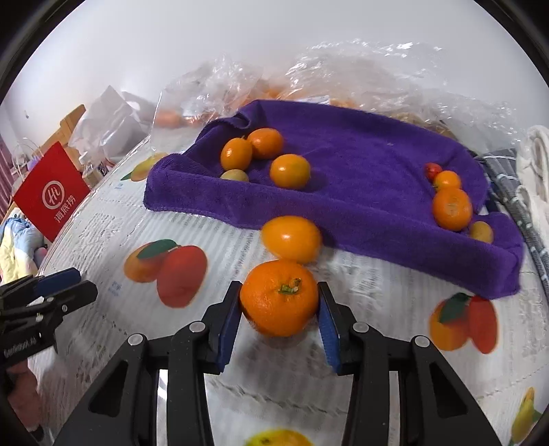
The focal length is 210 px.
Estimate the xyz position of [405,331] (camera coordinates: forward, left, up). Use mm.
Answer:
(108, -82, -64)

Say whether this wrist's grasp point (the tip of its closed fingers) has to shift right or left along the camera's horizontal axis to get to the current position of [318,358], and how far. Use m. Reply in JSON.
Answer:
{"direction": "right", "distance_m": 0.022}

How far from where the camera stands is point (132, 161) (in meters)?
0.268

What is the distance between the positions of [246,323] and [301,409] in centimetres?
6.3

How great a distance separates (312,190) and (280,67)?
29.5 centimetres

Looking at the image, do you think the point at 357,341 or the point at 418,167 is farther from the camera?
the point at 418,167

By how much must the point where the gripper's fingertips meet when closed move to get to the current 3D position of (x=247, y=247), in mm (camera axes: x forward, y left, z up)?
(27, 25, 26)

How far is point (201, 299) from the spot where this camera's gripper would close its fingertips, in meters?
0.054

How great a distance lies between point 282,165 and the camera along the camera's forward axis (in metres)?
0.169

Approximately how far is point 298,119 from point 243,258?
0.729 ft

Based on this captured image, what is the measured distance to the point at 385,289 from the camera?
12.8 cm

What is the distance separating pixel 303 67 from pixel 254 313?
36.5 cm

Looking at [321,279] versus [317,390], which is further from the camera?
[321,279]

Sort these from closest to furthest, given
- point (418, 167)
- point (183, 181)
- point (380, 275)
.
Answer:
point (380, 275)
point (183, 181)
point (418, 167)

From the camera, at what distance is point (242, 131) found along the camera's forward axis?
241mm

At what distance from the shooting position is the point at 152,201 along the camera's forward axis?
18.7cm

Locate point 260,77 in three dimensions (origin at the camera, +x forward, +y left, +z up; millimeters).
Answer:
(284, 30, 261)

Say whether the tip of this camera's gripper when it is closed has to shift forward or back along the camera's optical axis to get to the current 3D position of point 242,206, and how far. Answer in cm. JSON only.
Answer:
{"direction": "forward", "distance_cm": 2.4}

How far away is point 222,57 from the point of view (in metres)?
0.266

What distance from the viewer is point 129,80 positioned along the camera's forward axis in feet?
1.213

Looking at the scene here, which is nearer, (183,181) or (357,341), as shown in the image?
(357,341)

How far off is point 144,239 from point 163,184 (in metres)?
0.054

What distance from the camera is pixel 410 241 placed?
0.121m

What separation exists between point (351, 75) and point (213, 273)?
0.343m

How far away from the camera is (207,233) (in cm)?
16.7

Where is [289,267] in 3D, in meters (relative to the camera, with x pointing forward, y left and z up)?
(0.108, -0.005, -0.018)

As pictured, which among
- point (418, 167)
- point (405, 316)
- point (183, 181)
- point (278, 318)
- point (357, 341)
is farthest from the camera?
point (418, 167)
